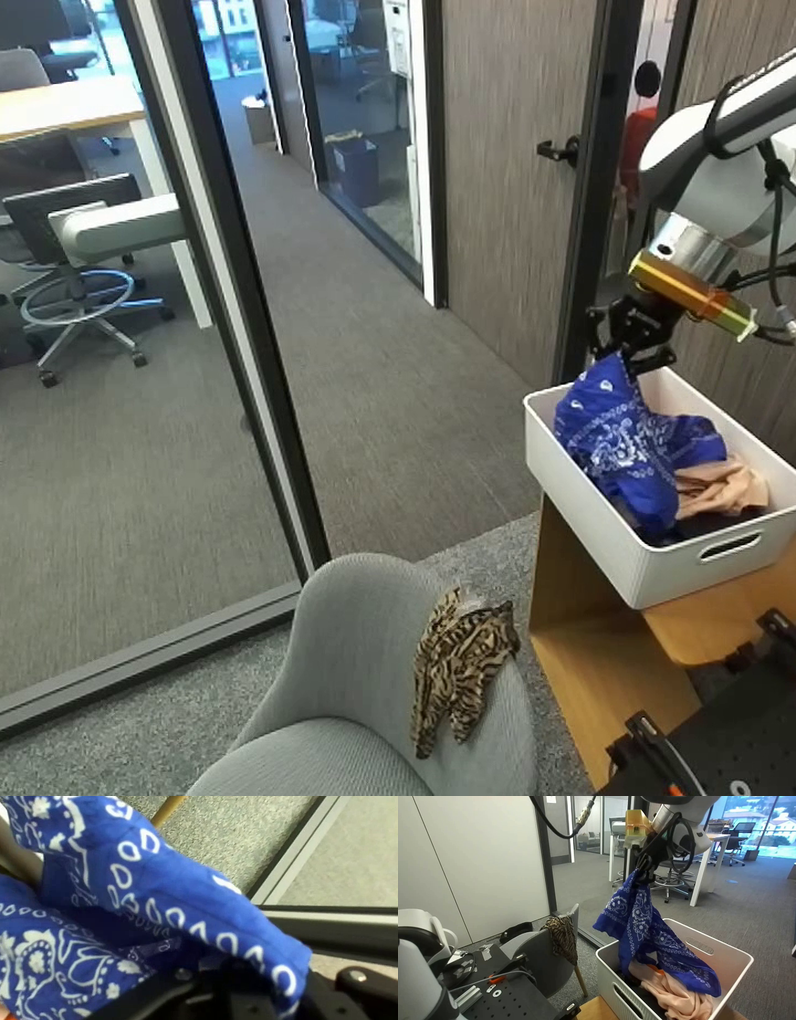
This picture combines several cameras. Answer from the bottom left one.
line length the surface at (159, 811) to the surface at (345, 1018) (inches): 40.9
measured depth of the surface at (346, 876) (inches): 57.2
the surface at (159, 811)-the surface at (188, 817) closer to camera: surface at (159, 811)
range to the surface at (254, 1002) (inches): 4.0
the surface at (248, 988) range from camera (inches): 4.4
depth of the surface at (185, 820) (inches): 49.8
